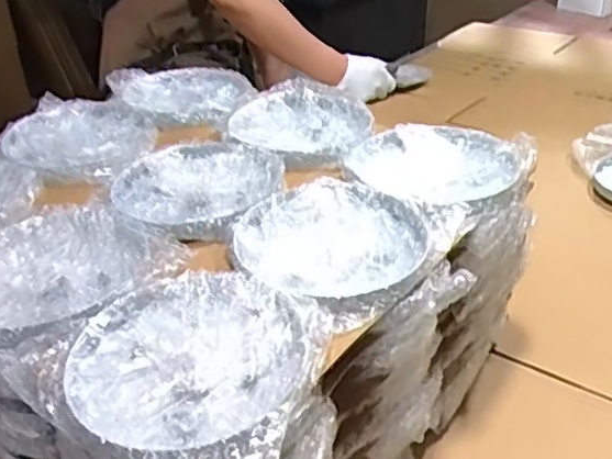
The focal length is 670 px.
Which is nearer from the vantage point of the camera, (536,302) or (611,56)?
(536,302)

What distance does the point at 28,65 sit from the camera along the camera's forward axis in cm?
209.9

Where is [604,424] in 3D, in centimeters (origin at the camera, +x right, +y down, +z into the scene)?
(25.1, 16.4, 56.6)

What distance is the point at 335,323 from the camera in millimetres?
407

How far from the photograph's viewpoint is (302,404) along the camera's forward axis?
360mm

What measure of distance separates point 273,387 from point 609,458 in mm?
324

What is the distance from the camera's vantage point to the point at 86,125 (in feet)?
2.108

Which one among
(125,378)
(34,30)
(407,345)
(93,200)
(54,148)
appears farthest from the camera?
(34,30)

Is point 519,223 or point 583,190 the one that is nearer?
point 519,223

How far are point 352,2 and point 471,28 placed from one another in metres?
0.453

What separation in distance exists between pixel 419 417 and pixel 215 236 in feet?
0.647

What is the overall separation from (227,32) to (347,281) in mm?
770

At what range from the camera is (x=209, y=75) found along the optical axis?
759 mm

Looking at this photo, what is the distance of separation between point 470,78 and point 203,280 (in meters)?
0.916

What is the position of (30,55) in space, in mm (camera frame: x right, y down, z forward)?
(-865, -546, 2092)

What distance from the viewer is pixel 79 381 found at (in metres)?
0.375

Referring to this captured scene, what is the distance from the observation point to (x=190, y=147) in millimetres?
594

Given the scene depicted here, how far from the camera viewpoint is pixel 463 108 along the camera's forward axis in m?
1.109

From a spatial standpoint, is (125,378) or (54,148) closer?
(125,378)

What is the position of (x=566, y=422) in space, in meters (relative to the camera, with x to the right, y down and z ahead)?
(0.220, 0.163, 0.568)

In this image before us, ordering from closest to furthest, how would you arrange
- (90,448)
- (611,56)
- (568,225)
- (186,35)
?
(90,448), (568,225), (186,35), (611,56)

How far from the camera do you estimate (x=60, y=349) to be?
1.274 feet

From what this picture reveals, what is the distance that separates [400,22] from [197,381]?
1723 mm
